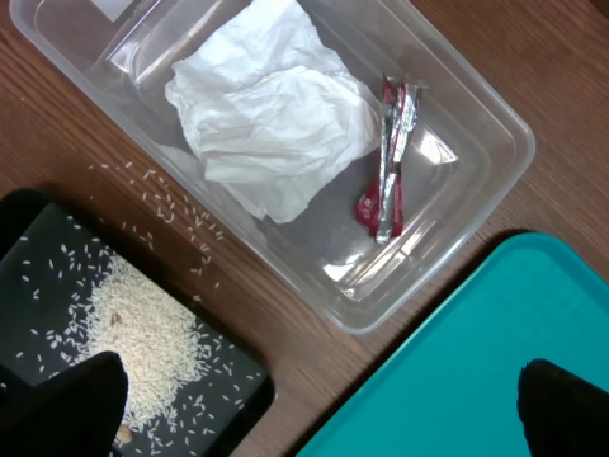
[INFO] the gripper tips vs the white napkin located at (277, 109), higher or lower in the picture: lower
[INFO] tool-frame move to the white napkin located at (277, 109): left by 0.039 metres, up by 0.014 metres and forward by 0.266 metres
